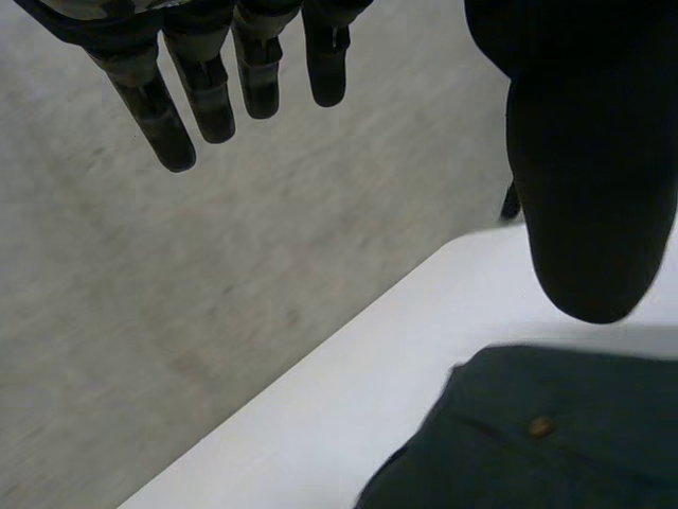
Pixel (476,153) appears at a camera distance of 102.1 centimeters.
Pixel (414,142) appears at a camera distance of 90.4 centimeters.
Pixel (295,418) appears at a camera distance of 53.0 centimeters.
